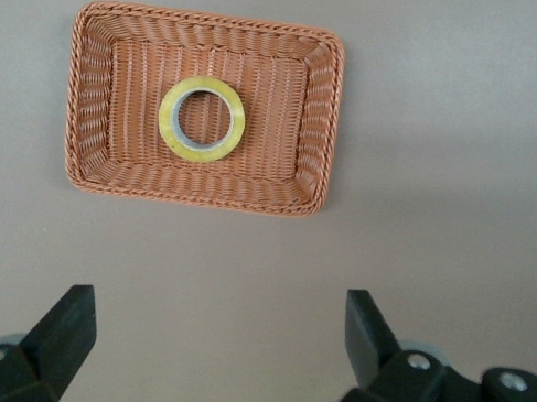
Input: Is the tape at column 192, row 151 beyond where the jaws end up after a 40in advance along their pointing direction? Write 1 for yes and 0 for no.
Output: 0
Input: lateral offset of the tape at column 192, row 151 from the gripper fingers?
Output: left: 6.4cm
